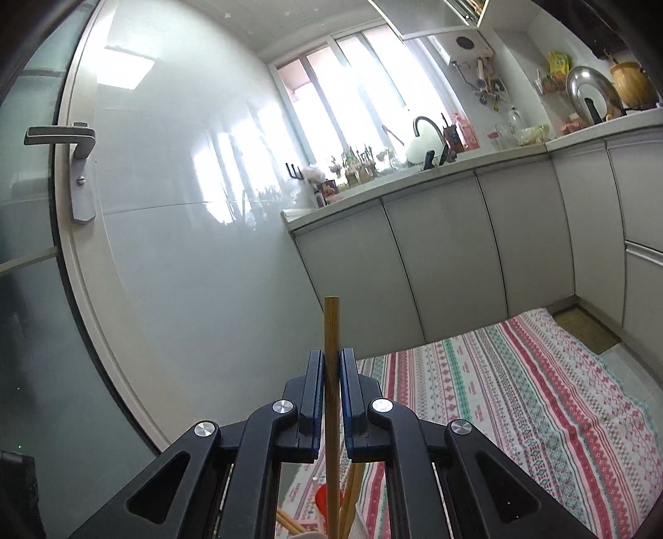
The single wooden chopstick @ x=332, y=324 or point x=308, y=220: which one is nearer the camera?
I'd say the single wooden chopstick @ x=332, y=324.

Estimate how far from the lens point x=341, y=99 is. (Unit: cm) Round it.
145 centimeters or so.

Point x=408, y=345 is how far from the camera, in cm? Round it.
Roughly 111 centimeters.

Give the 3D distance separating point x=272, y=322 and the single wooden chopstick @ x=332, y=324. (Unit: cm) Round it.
They're about 71 centimeters apart.

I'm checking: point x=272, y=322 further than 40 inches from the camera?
no

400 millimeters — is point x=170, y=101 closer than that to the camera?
no

